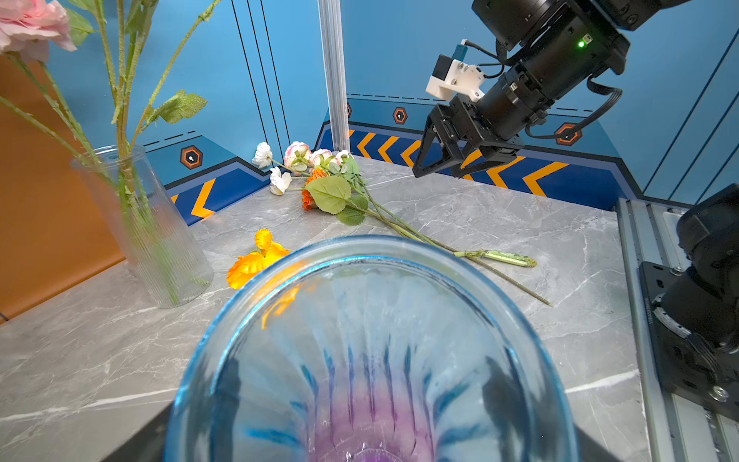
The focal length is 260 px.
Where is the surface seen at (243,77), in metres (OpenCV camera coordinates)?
(-0.265, -0.315, 0.589)

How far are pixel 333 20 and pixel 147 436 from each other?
2.826 ft

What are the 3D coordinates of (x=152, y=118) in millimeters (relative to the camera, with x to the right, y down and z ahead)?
(-232, -113, 290)

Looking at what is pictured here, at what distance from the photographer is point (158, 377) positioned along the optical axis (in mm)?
296

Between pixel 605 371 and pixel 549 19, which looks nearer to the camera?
pixel 549 19

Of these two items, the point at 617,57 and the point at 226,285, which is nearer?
the point at 617,57

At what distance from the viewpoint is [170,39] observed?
0.47 metres

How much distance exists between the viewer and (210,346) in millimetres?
78

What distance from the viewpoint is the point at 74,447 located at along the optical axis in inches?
9.75

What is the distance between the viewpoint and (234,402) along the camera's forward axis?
0.08 metres

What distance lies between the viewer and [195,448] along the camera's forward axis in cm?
6.5

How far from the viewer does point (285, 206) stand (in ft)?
1.91

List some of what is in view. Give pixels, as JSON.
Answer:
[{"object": "tall clear ribbed vase", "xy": [160, 247]}]

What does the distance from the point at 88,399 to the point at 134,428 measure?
7.6cm

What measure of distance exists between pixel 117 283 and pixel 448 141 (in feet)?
1.77

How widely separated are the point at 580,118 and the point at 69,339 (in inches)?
35.80

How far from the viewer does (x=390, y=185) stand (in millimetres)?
634

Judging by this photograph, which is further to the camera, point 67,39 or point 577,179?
point 577,179
